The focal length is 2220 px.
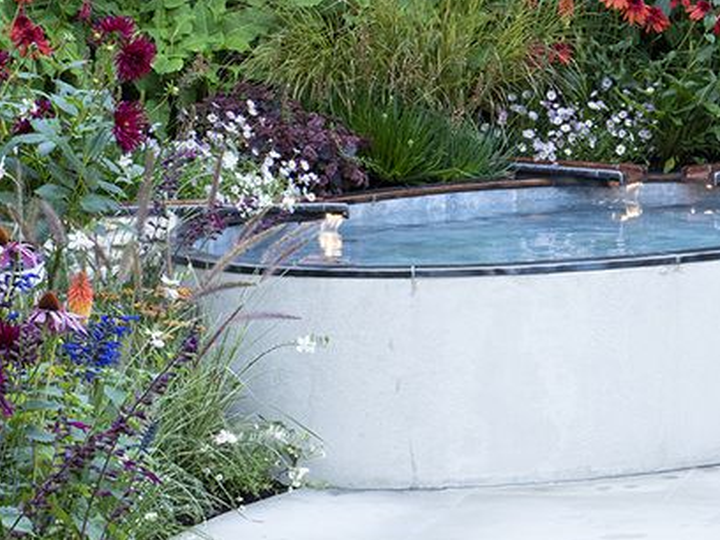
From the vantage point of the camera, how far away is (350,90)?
6998mm

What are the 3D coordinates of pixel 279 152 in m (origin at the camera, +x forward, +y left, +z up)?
(6.45, 0.23, 0.34)

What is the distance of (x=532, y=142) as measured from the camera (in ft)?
23.2

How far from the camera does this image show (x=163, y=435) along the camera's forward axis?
4571 mm

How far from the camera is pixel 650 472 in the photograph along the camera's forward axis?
5.23m

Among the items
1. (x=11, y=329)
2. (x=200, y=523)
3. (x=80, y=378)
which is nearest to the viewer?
(x=11, y=329)

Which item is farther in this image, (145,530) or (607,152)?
(607,152)

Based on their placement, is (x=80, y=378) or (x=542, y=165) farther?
(x=542, y=165)

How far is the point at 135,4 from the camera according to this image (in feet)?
25.2

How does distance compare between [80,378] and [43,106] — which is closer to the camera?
[80,378]

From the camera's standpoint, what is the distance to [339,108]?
7004 millimetres

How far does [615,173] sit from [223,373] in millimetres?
2178

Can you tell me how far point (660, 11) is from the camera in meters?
7.24

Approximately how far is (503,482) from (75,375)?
181 cm

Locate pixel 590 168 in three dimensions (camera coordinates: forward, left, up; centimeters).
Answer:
(683, -71, 31)

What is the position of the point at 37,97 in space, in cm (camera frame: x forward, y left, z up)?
(487, 69, 37)

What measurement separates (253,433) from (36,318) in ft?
6.66

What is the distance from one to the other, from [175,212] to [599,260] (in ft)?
3.41

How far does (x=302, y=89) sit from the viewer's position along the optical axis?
704 cm

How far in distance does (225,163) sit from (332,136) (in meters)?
0.62

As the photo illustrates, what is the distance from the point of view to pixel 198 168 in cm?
597

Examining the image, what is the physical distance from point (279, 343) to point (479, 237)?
46.7 inches

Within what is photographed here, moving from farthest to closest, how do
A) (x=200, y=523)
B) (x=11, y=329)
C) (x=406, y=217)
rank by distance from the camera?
1. (x=406, y=217)
2. (x=200, y=523)
3. (x=11, y=329)
